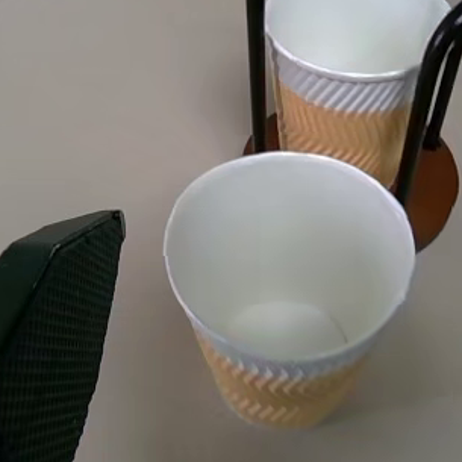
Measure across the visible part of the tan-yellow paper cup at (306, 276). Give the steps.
True size ≈ 6.8 cm
Opposite edges: (194, 328), (409, 230)
Apparent size = sqrt((409 - 194)^2 + (328 - 230)^2) = 236 px
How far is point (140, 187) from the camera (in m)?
0.298
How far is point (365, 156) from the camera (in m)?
0.234
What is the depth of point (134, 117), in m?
0.329
